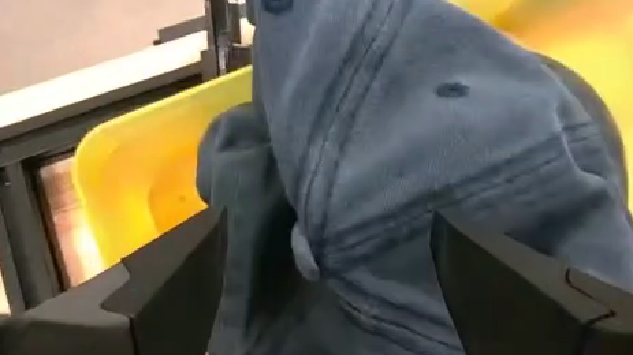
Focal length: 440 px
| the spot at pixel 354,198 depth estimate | 12.4 cm |
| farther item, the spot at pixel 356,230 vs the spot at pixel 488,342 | the spot at pixel 356,230 |
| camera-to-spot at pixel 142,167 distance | 20.1 cm |
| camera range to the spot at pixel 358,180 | 12.5 cm |
